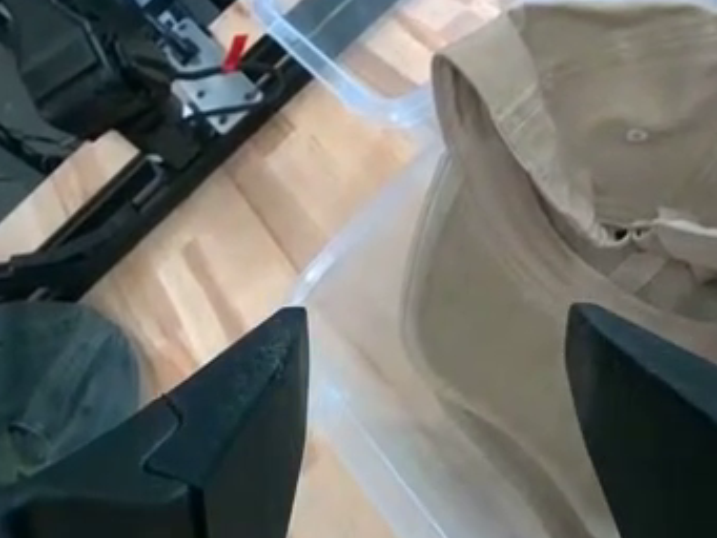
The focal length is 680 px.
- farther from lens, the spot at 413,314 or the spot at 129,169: The spot at 129,169.
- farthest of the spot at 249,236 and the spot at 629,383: The spot at 249,236.
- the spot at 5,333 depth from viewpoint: 55 centimeters.
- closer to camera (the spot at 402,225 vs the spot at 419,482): The spot at 419,482.
